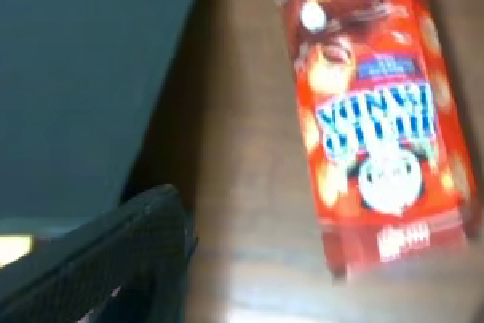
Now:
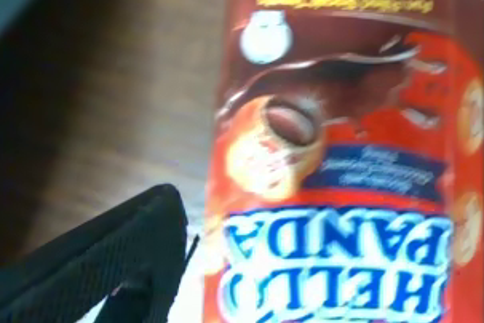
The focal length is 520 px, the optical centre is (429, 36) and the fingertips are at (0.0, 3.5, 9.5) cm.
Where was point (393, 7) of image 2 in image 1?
out of view
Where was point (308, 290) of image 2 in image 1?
[366, 133]
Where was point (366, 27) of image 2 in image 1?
out of view
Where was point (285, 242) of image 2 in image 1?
[348, 111]
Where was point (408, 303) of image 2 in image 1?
[418, 129]
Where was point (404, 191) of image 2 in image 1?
[401, 72]
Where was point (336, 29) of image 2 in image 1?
[347, 3]
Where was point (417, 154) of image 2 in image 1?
[403, 53]
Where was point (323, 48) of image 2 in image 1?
[343, 13]
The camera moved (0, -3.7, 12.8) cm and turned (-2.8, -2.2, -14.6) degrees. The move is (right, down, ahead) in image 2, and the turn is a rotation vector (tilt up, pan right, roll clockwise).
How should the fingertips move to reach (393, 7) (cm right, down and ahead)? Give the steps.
In image 1: out of view, so can't triangulate
Depth by eye ≈ 13.9 cm
Right of the camera = (x − centre x) × depth / focal length = (393 − 429) × 13.9 / 520 = -1.0 cm
Down from the camera = (y − centre y) × depth / focal length = (7 − 36) × 13.9 / 520 = -0.8 cm
Offset = (right, down, depth) − fingertips = (-1.0, -0.8, 13.9) − (0.0, 3.5, 9.5) = (-1.0, -4.3, 4.4) cm
Would the fingertips close on that exact spot? no
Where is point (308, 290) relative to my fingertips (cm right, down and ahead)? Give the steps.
In image 1: (366, 133)
Lens distortion: small
Corrected for the turn = (366, 133) rotated by (2.8, 2.2, 14.6) degrees = (367, 91)
Disparity in y = 91 − 290 = -199 px
Pixels from centre = 91 − 36 = 55 px
Depth = (focal length × move down − pixels from centre × move ahead) / disparity = (520 × (-3.7) − 55 × 12.8) / (-199) = (-1924 − 704) / (-199) = -2628 / (-199) = 13.2 cm
Right of the camera = (x − centre x) × depth / focal length = (308 − 429) × 13.2 / 520 = -3.1 cm
Down from the camera = (y − centre y) × depth / focal length = (290 − 36) × 13.2 / 520 = 6.4 cm
Offset = (right, down, depth) − fingertips = (-3.1, 6.4, 13.2) − (0.0, 3.5, 9.5) = (-3.1, 2.9, 3.7) cm
Would the fingertips close on that exact spot? no
